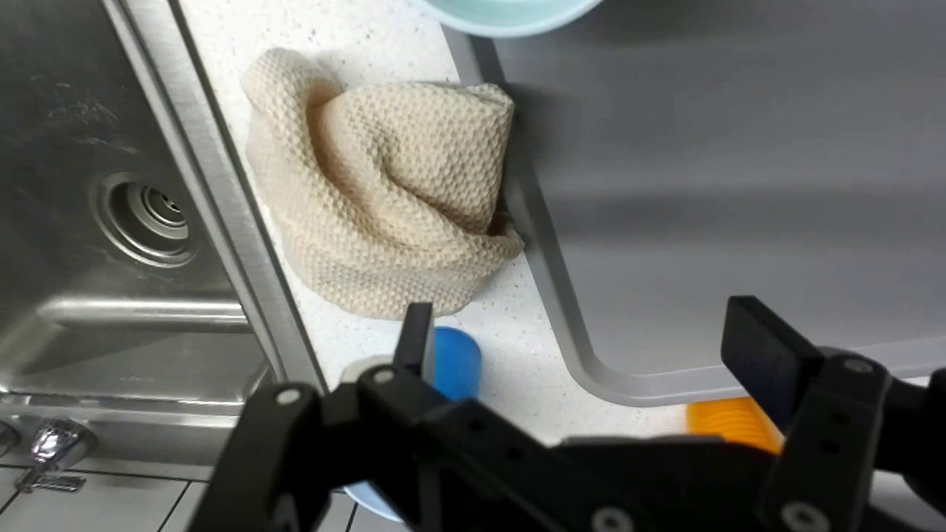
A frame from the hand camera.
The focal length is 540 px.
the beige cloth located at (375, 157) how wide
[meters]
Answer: 0.139 m
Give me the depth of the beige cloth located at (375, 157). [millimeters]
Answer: 277 mm
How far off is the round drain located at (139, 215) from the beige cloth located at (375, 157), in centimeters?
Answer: 45.9 cm
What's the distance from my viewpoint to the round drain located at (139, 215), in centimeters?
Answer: 60.2 cm
